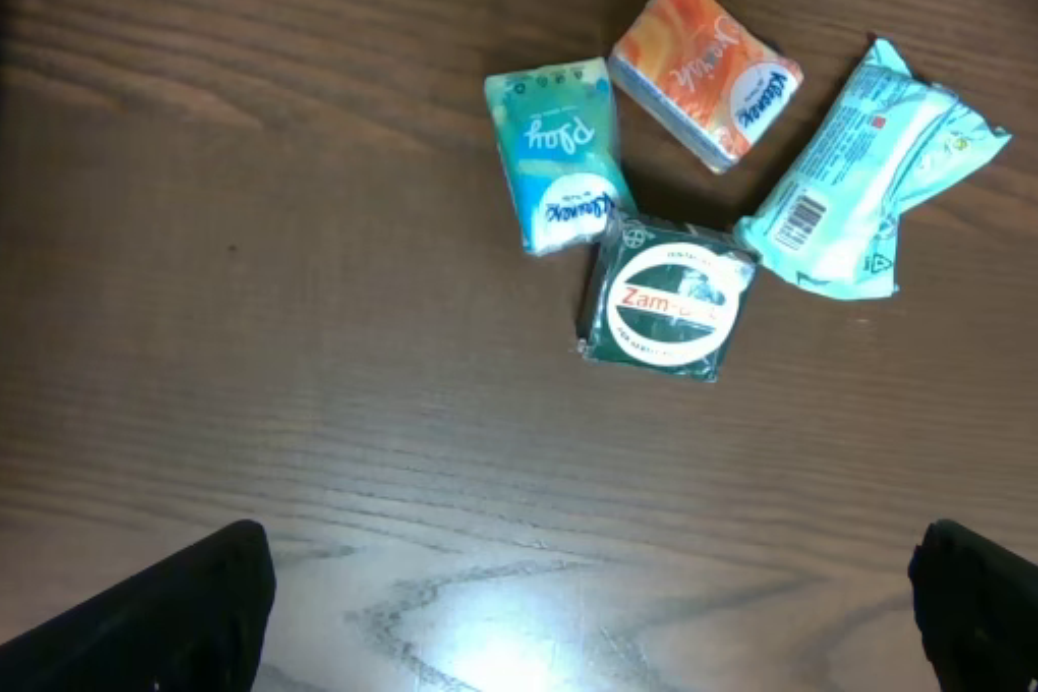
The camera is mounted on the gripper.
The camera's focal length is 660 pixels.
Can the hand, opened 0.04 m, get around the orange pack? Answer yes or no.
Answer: No
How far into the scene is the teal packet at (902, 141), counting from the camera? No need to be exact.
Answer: 0.29 m
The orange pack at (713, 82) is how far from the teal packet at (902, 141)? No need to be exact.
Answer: 0.09 m
